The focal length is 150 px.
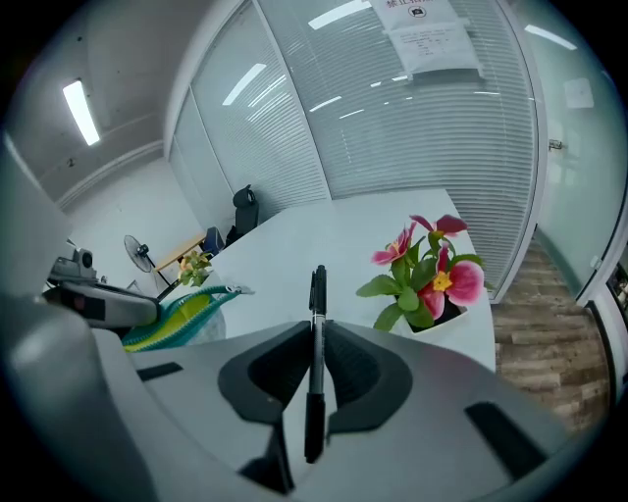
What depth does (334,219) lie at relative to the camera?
0.584 metres

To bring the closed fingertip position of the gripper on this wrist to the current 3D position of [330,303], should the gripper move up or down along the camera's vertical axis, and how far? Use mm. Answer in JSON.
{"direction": "down", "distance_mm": 45}

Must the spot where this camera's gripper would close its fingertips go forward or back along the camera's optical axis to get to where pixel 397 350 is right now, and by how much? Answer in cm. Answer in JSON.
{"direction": "back", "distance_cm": 4.8}

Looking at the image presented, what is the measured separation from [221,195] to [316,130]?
4.669 ft

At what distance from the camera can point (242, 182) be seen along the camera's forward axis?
3.958 ft

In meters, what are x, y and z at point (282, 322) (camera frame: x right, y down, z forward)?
(-0.065, 0.134, 0.252)

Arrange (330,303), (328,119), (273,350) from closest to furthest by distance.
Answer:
1. (273,350)
2. (330,303)
3. (328,119)

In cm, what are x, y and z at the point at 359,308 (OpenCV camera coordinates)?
(6.9, 9.7, 22.8)

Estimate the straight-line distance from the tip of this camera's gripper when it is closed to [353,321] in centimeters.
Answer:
13.6

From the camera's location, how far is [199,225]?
2640mm

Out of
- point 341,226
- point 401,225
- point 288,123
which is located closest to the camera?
point 401,225

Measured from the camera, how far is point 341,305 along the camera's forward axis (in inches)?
9.64

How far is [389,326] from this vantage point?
11.4 centimetres

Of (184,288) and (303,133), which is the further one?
(303,133)

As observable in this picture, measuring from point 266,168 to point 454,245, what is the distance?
114.8 centimetres

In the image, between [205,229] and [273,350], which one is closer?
[273,350]

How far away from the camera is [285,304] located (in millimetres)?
288

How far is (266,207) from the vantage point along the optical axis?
1224 millimetres

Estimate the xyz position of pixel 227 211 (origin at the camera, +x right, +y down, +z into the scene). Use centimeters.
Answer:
(-112.1, -46.5, 165.7)

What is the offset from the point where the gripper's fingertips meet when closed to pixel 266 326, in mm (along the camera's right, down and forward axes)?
(-89, 93, 148)

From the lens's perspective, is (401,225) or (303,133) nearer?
(401,225)

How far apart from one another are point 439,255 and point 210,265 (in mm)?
502

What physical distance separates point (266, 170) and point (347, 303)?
43.15 inches

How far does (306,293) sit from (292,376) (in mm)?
214

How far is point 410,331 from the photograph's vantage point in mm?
118

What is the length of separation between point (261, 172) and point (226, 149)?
498 millimetres

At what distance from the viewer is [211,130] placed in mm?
1013
